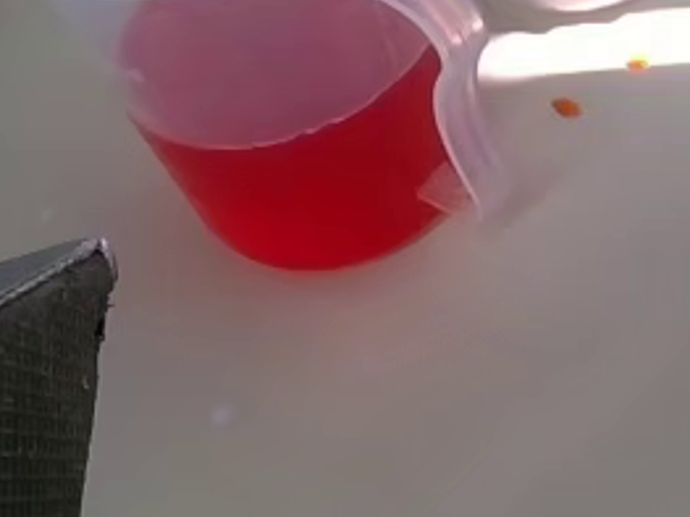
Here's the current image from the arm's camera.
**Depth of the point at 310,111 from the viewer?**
The distance from the camera to the point at 310,111 comes out to 8.6 in.

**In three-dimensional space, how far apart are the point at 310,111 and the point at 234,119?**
From the point at 310,111 to the point at 234,119 it is 0.6 in.

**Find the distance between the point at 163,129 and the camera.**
Measured from the camera, the point at 163,129 is 9.2 in away.

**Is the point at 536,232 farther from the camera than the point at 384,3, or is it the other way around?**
Comparing the point at 384,3 and the point at 536,232, the more distant object is the point at 536,232.

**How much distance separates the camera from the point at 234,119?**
Looking through the camera, the point at 234,119 is about 8.6 in away.

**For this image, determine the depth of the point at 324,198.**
The point at 324,198 lies at roughly 9.4 in from the camera.

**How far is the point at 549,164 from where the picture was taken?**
The point at 549,164 sits 10.6 in from the camera.

